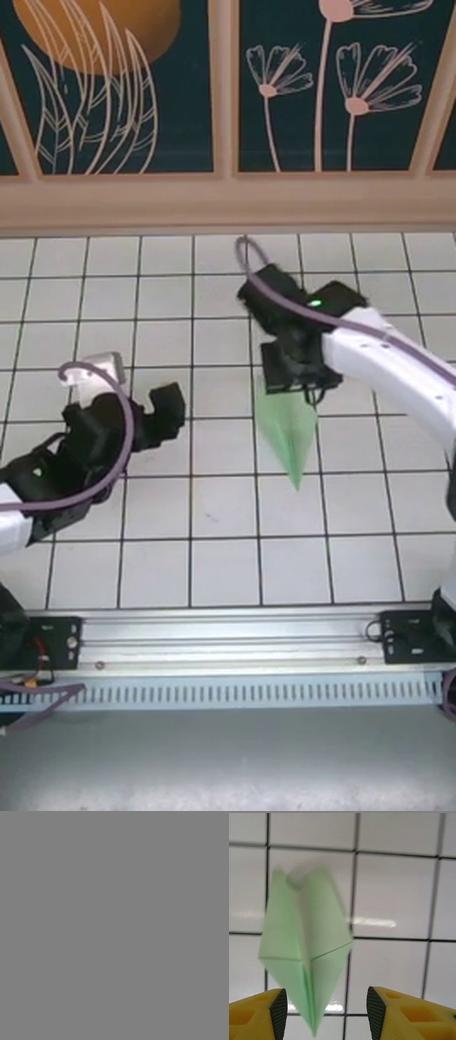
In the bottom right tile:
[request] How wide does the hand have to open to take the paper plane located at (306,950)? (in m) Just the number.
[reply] 0.105
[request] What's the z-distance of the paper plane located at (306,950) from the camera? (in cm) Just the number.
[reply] 22.4
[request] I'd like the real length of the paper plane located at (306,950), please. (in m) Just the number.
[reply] 0.171
